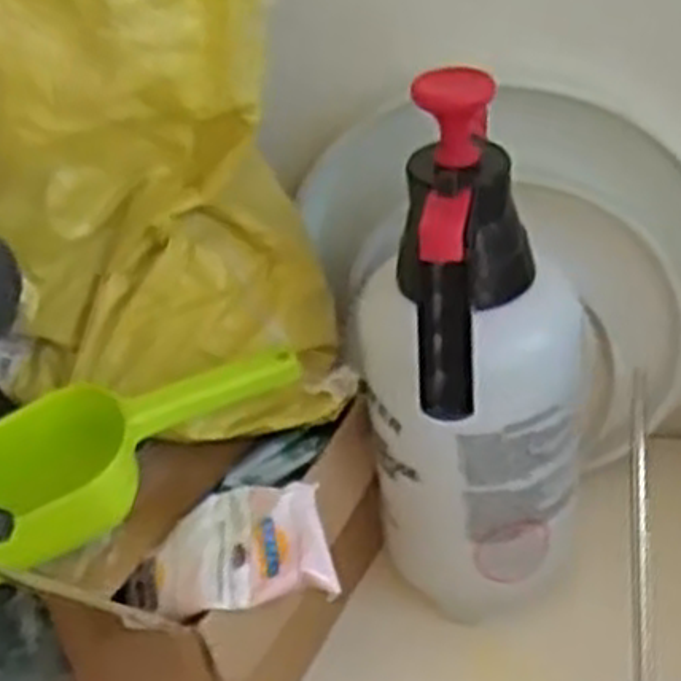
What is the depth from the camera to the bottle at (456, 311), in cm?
64.7
